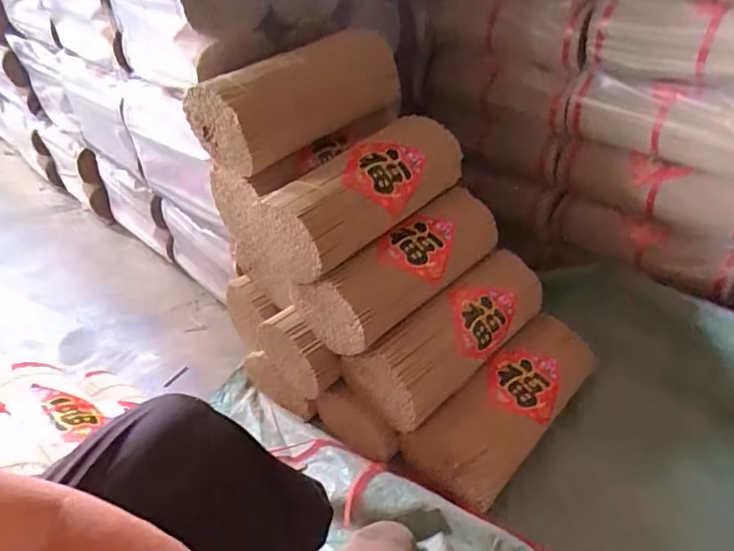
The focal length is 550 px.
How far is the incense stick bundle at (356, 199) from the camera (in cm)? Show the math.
Edge pixels: (260, 253), (455, 137)
Actual size ≈ 34.3 cm
Size in the image = sqrt((455 - 260)^2 + (253 - 137)^2) = 227 px
Distance from the camera = focal length * actual size / size in the image = 550 * 34.3 / 227 = 83.1 cm
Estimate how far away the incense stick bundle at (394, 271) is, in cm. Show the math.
Edge pixels: (312, 330), (492, 217)
Actual size ≈ 32.7 cm
Size in the image = sqrt((492 - 312)^2 + (330 - 217)^2) = 213 px
Distance from the camera = focal length * actual size / size in the image = 550 * 32.7 / 213 = 84.4 cm
